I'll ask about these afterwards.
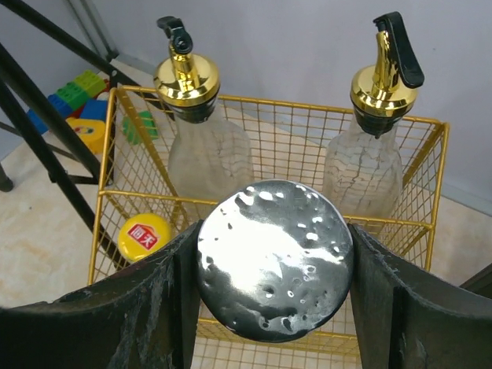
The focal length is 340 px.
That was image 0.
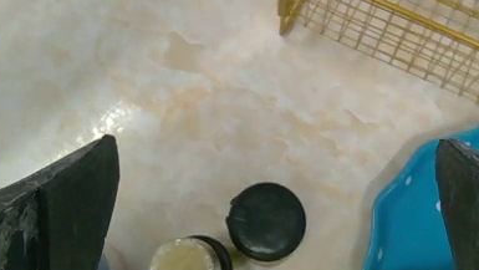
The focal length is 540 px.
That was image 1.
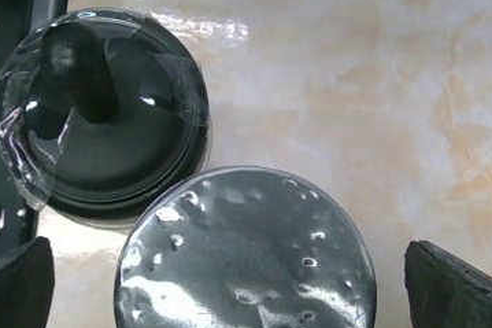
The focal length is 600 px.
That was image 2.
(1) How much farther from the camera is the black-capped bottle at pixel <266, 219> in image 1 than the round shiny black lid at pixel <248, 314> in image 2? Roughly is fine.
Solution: 6 inches
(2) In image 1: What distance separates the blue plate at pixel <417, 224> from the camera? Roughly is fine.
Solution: 15 inches
